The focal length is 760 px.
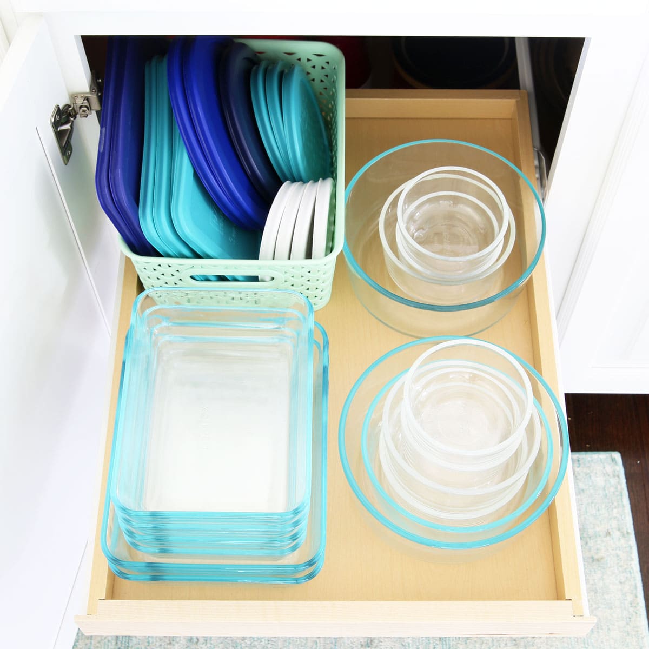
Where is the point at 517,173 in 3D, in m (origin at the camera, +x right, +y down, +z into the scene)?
(0.22, -0.17, 0.88)

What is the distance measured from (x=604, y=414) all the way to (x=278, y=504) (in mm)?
911

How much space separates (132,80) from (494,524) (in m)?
0.57

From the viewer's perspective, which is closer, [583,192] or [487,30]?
[487,30]

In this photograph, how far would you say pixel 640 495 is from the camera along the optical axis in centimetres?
135

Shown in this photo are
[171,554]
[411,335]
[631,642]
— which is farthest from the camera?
[631,642]

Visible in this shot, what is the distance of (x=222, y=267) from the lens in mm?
742

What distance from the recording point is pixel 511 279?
840 mm

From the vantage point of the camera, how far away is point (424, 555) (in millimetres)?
724

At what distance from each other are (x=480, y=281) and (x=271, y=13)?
352mm

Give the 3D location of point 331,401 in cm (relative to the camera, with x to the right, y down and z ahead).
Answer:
(1, 8, 80)

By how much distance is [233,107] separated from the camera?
78 cm

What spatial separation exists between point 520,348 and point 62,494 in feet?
1.87

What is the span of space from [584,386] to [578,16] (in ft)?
2.29

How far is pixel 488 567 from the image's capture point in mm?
722

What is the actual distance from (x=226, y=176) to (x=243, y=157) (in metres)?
0.04

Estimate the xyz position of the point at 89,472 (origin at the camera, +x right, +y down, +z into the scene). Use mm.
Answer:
(-317, 200, 1027)

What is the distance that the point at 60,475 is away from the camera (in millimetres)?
902

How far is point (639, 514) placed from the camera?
134 centimetres

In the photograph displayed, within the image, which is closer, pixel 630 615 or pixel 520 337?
pixel 520 337

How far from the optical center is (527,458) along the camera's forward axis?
73 centimetres

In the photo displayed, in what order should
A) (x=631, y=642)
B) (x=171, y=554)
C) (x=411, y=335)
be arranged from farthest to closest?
(x=631, y=642) > (x=411, y=335) > (x=171, y=554)

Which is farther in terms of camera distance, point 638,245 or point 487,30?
point 638,245
